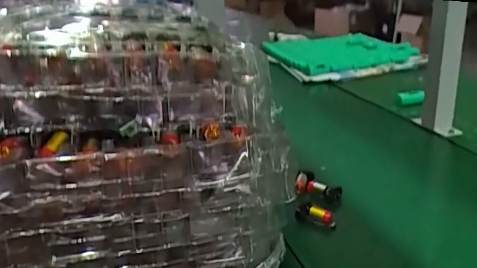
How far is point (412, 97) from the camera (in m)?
1.007
